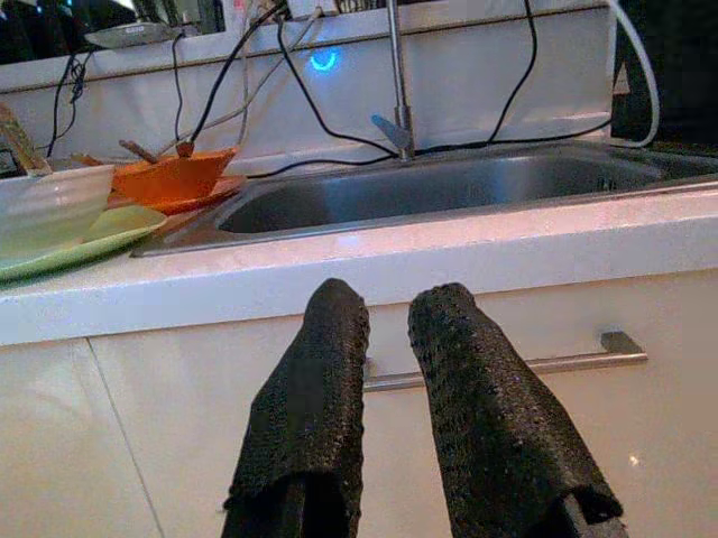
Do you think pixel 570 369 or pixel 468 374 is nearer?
pixel 468 374

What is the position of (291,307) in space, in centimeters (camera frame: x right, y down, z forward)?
(-4.5, 2.8, 29.9)

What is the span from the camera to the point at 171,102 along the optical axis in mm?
751

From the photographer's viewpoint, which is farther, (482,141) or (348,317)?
(482,141)

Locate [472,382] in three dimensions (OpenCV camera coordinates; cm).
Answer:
(1.8, 1.9, 7.1)

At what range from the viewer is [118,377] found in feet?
1.096

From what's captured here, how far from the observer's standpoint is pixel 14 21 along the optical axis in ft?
2.510

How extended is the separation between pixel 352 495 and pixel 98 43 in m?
0.845

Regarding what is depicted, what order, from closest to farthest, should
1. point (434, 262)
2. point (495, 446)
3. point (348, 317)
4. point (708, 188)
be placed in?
point (495, 446) < point (348, 317) < point (434, 262) < point (708, 188)

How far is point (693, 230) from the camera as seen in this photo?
0.271m

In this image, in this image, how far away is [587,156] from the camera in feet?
1.926

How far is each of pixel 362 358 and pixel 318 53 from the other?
74.1cm

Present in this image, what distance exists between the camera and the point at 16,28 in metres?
0.768

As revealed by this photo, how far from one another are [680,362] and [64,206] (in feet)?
1.539

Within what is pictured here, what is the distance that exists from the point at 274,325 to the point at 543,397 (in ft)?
0.845

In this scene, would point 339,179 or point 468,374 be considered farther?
point 339,179

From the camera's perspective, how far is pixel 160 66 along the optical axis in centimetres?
72.2

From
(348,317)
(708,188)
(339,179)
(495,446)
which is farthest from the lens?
(339,179)

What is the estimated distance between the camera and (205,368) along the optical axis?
32.7 centimetres

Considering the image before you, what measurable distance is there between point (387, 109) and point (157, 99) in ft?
1.269

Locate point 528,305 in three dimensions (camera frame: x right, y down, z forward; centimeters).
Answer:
(11.2, 2.7, 29.6)

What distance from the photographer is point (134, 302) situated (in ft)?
0.992

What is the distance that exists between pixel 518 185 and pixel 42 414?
0.626m
